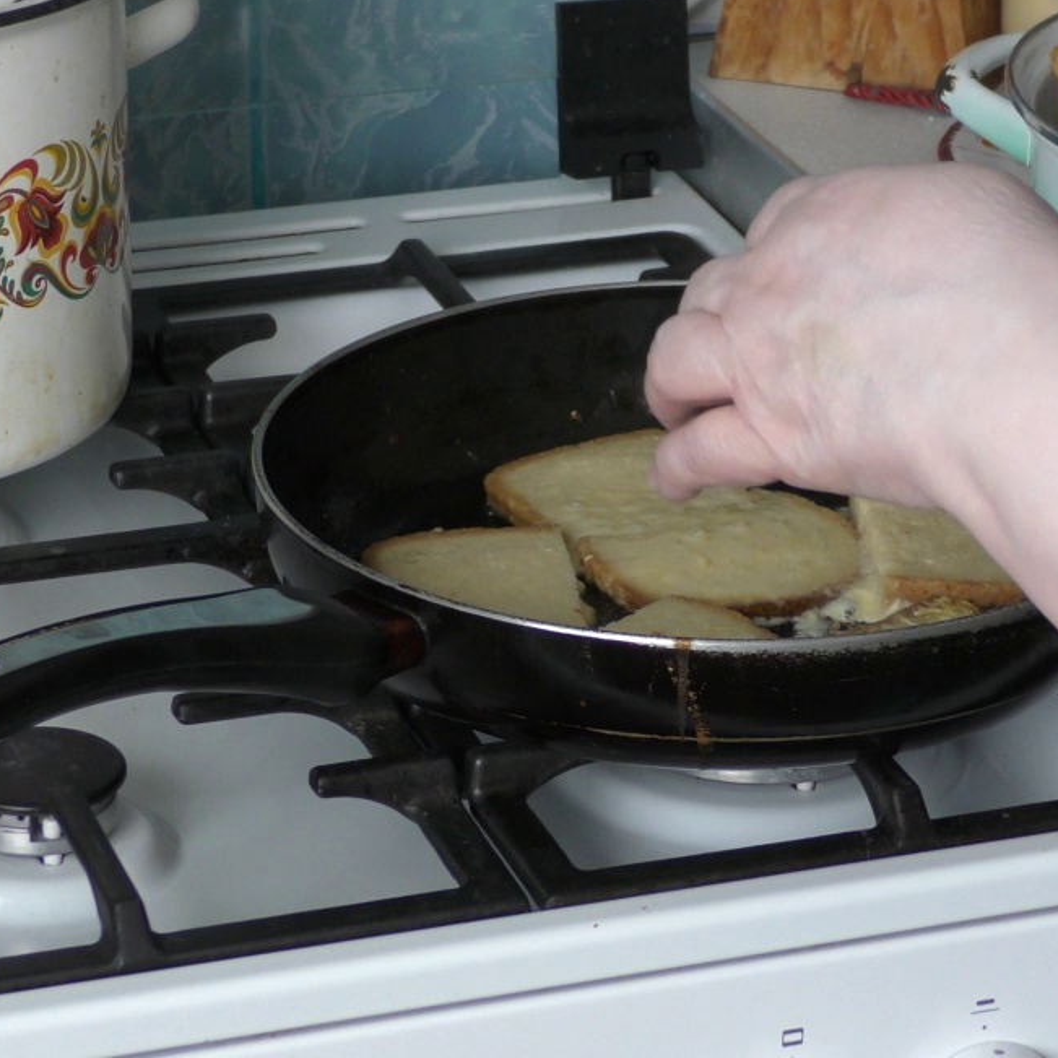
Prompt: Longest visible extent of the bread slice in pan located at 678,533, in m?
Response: 0.139

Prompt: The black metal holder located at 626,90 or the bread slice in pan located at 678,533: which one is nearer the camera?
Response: bread slice in pan

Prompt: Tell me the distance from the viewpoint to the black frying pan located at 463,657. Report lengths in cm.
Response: 97.6

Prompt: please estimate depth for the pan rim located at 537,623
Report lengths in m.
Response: 0.958

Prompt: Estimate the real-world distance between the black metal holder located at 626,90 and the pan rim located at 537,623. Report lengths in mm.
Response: 509

